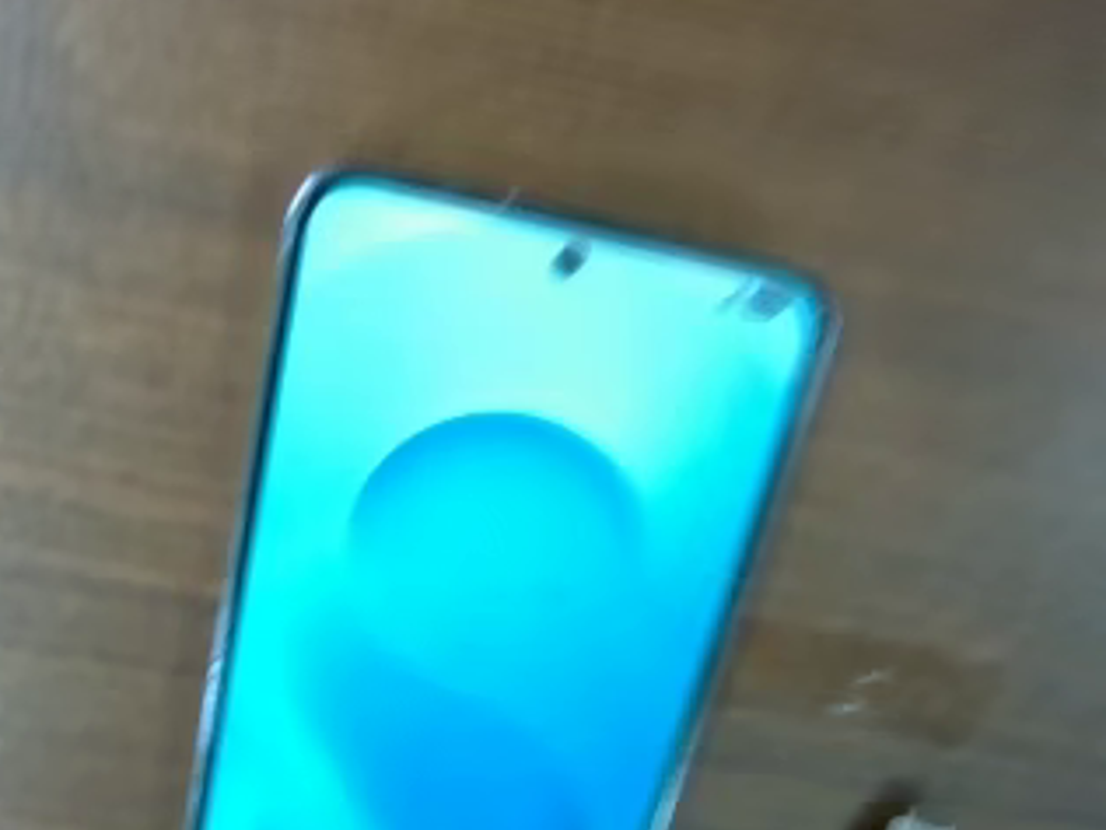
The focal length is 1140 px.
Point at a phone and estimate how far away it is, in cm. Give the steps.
Position in the image: (540, 379)
Endpoints: (224, 604), (704, 689)
Span in pixels = √((704 - 224)² + (689 - 604)²) = 487 px
Real span ≈ 7.2 cm
Depth = focal length × real span / span in pixels = 1140 × 7.2 / 487 = 16.9 cm
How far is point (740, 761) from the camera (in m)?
0.18
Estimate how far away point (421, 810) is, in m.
0.17
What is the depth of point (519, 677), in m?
0.17
